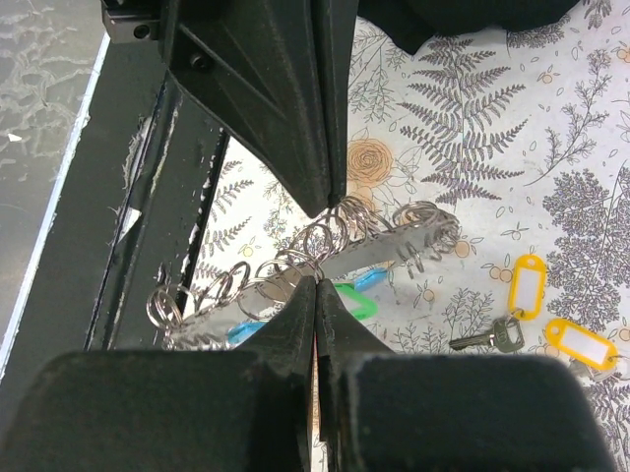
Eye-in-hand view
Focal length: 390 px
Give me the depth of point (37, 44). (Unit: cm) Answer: about 34.1 centimeters
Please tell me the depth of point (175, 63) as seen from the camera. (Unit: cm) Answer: about 14.3 centimeters
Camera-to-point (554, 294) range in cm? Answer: about 27.7 centimeters
